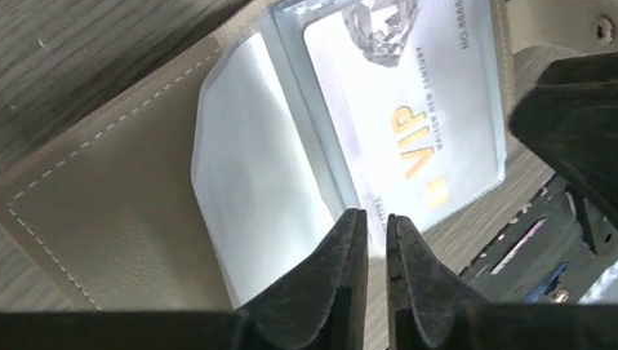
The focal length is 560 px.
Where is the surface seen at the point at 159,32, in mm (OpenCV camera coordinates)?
(-35, -34, 139)

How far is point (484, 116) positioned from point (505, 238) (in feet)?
0.294

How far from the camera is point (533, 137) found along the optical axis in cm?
13.5

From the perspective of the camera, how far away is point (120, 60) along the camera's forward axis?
13.7cm

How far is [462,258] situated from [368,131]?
105 mm

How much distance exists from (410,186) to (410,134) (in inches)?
0.77

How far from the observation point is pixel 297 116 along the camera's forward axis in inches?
6.34

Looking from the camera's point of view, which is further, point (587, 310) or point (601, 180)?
point (601, 180)

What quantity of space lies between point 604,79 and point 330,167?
81mm

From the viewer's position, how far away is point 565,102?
12.8 cm

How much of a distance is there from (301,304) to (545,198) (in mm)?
208

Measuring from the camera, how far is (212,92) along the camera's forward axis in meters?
0.149

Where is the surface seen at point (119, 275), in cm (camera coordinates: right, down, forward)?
(-5.0, 2.7, 15.9)

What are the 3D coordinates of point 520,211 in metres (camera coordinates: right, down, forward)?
(0.100, 0.017, 0.252)

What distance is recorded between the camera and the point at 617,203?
130mm

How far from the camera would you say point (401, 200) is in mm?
187

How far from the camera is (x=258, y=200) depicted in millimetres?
168

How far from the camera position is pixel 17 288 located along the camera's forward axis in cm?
15.0

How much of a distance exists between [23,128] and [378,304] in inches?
5.72

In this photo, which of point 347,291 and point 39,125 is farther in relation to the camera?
point 39,125

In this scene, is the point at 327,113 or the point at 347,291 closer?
the point at 347,291

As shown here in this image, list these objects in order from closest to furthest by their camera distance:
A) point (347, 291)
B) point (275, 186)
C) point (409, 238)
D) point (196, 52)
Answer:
point (347, 291) < point (409, 238) < point (196, 52) < point (275, 186)

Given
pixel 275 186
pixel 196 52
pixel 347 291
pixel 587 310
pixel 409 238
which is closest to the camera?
pixel 587 310
